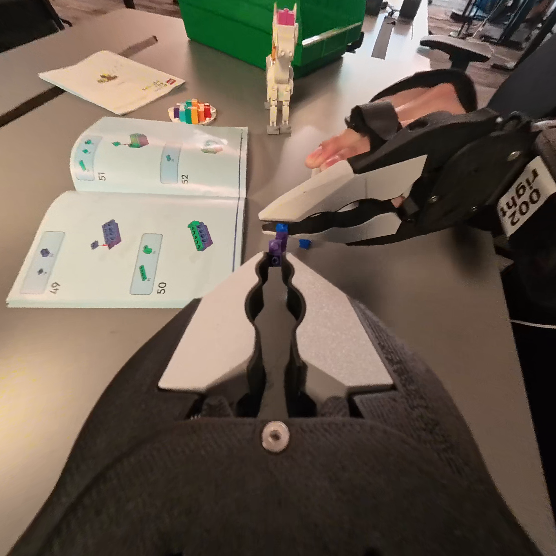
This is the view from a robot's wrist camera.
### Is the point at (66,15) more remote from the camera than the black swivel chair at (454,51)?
yep

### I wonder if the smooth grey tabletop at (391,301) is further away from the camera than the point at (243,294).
yep

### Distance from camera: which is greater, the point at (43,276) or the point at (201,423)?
point at (43,276)

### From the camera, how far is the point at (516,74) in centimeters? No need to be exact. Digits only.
76

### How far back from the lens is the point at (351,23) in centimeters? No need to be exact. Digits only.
44

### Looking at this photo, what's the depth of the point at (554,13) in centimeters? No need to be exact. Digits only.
234

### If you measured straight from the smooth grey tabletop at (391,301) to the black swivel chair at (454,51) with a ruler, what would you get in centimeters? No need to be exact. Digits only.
113

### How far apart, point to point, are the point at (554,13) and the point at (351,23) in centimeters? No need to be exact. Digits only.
390

